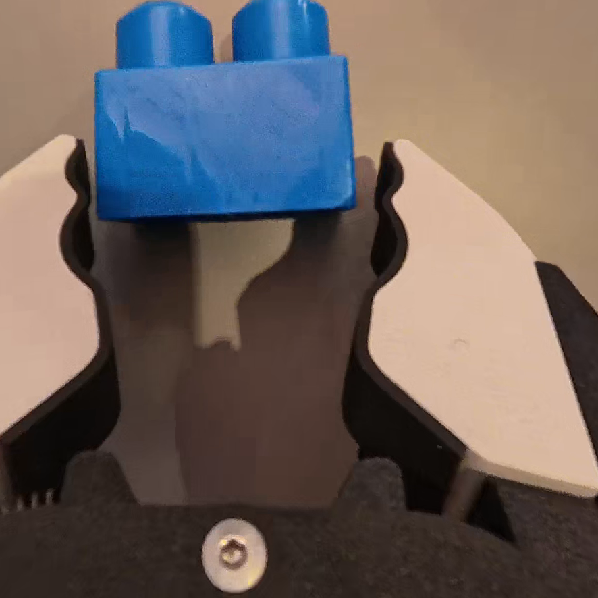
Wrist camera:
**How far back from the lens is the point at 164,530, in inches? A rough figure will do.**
The point at 164,530 sits about 2 in away.

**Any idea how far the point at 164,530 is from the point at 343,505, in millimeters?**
The distance is about 19 mm.

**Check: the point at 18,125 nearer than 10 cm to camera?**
no

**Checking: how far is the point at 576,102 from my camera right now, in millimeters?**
Roughly 161 mm from the viewpoint.

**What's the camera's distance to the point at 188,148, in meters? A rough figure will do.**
0.12 m or so.

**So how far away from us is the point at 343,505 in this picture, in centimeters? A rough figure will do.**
The depth is 6 cm.

